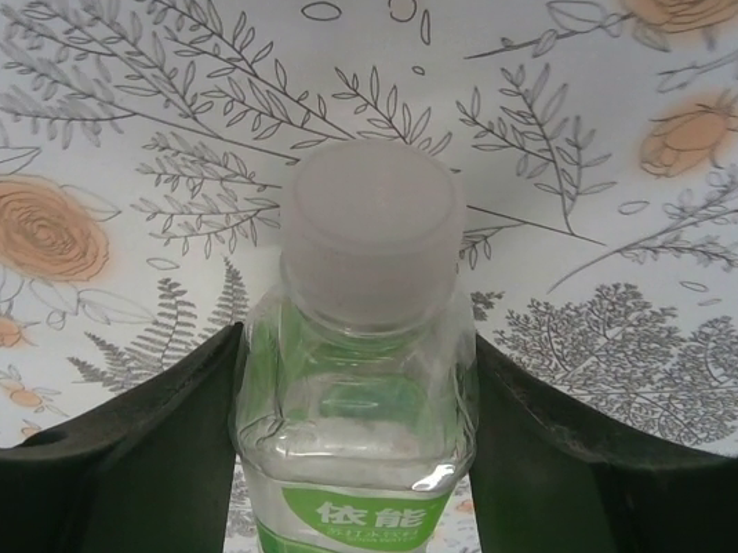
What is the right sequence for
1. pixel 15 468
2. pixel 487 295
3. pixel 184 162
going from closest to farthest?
1. pixel 15 468
2. pixel 184 162
3. pixel 487 295

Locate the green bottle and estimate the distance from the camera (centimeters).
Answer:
(356, 491), 12.2 centimeters

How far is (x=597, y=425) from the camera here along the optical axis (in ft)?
0.273

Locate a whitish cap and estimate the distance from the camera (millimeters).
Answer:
(370, 230), 115 millimeters

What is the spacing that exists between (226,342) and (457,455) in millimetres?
58

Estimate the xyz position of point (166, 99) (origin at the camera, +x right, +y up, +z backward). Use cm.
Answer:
(-4.8, 4.1, -12.5)

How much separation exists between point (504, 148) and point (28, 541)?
118 millimetres

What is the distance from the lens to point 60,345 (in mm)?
193

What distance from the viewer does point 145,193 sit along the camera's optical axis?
5.69 inches

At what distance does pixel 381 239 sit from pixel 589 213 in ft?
0.208

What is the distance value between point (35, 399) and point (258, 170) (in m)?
0.156

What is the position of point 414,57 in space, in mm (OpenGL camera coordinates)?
(10, 47, -116)

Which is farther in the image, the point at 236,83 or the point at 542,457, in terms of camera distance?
the point at 236,83

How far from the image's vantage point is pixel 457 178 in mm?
138

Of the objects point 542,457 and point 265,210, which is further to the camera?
point 265,210

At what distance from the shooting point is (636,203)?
0.141 meters

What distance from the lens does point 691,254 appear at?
0.498 feet

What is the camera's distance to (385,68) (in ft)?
0.388

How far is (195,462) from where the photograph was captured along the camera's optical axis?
0.314ft
